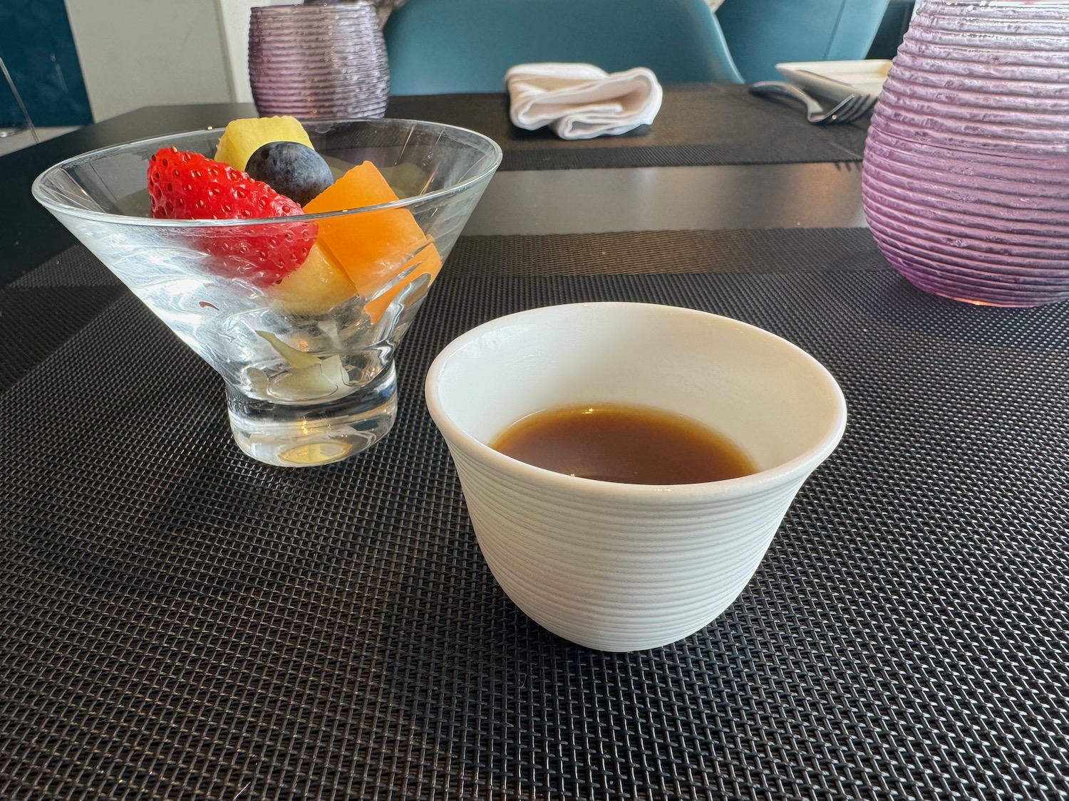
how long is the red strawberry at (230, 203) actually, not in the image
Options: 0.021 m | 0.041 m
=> 0.041 m
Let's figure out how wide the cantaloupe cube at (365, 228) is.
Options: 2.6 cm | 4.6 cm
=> 2.6 cm
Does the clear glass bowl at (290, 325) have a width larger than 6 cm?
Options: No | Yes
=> Yes
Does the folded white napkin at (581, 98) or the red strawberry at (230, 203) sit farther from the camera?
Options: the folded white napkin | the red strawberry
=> the folded white napkin
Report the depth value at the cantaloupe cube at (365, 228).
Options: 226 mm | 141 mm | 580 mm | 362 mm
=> 226 mm
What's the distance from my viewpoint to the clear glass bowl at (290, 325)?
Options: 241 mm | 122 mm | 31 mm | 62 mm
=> 241 mm
